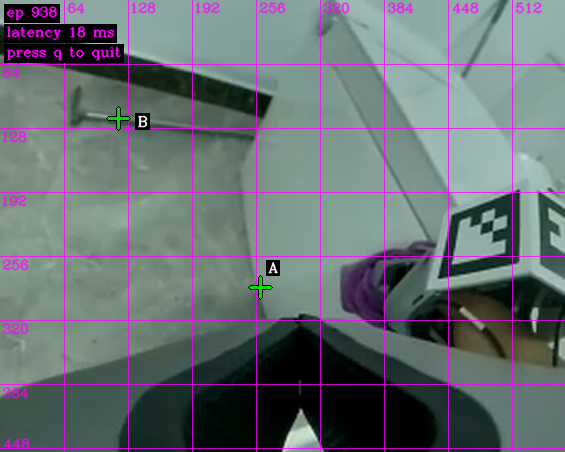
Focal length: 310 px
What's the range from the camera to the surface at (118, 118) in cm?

71.5 cm

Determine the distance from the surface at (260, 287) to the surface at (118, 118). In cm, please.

54.9 cm

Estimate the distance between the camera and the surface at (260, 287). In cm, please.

69.4 cm

